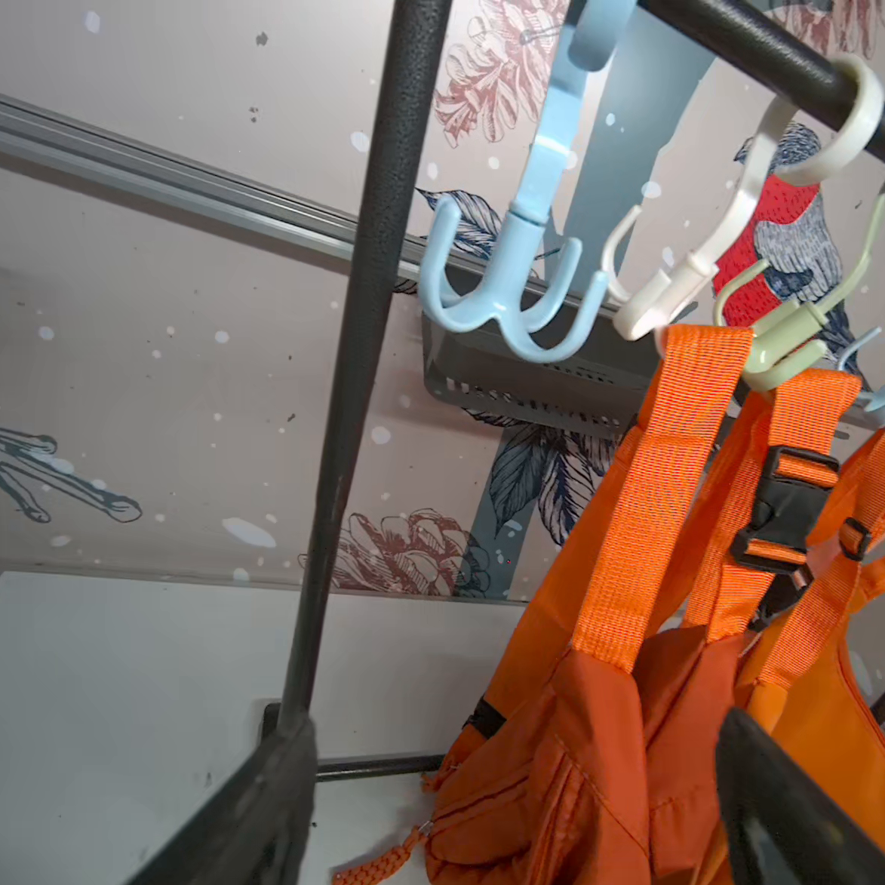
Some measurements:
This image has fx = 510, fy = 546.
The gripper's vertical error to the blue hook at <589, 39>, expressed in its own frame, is 12.6cm up.
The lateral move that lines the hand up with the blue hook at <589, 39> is 2.7cm to the right.
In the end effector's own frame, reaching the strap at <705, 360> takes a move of 8.9cm to the right, 1.4cm up and 16.4cm forward.
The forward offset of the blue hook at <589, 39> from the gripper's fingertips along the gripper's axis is 15.7cm.
